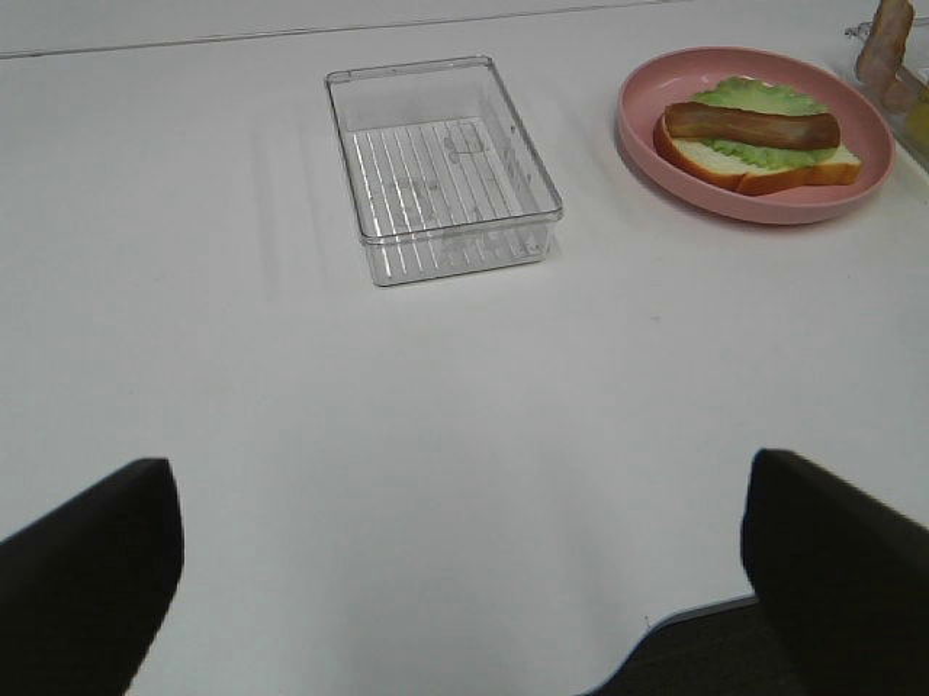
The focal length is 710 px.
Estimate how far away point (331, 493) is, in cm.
38.0
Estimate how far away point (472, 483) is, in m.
0.39
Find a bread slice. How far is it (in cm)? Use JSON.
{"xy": [720, 170], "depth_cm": 53.1}
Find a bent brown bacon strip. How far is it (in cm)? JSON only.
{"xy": [688, 119], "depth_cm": 55.8}
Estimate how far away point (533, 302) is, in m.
0.47
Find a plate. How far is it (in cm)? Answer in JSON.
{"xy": [675, 76], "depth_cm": 62.6}
